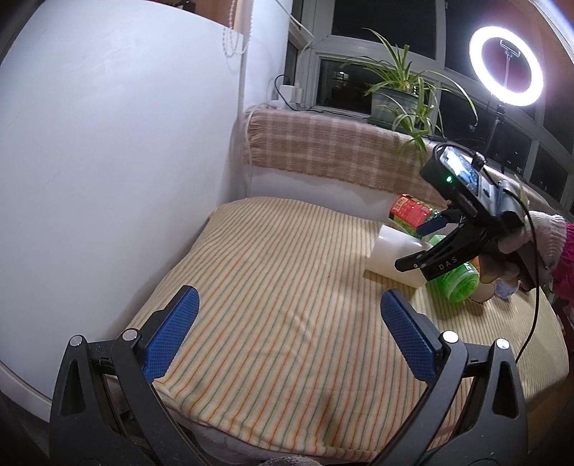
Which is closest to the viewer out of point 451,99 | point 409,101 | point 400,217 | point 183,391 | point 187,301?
point 187,301

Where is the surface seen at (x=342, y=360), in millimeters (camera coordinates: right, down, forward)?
(59, 143, 199)

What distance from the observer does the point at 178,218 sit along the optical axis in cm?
36.3

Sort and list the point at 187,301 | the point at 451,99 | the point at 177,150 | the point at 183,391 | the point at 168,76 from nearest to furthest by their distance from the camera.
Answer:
1. the point at 187,301
2. the point at 183,391
3. the point at 168,76
4. the point at 177,150
5. the point at 451,99

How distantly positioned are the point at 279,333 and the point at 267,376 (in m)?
0.06

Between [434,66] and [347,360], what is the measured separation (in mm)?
1347

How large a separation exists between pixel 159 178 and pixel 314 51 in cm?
108.9

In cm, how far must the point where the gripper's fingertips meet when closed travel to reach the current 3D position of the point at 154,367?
8.9

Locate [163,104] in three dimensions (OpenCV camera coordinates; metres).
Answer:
(-0.181, -0.179, 0.249)

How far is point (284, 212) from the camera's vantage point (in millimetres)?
454

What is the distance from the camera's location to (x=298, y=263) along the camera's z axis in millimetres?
329

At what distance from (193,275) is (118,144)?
0.20 m

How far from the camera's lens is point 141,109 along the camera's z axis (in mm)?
213

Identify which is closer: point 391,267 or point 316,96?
point 391,267

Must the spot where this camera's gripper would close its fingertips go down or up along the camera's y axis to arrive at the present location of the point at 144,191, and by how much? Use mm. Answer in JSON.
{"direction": "up", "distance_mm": 86}

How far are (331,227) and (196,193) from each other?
0.27 meters

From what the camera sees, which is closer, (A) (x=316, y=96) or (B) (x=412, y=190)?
(B) (x=412, y=190)

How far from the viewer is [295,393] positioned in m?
0.17

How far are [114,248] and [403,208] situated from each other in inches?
19.42

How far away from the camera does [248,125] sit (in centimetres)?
46.4

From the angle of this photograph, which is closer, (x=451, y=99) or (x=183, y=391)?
(x=183, y=391)

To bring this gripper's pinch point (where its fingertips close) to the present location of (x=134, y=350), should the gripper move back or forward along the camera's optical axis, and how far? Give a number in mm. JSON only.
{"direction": "back", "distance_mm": 75}

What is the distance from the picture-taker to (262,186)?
545 millimetres

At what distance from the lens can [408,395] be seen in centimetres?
15.5

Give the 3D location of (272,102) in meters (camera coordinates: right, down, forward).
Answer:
(-0.044, -0.364, 0.575)

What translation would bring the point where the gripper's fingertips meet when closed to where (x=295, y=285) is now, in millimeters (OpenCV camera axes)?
(10, 43, 158)

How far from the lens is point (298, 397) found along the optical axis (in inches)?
6.37
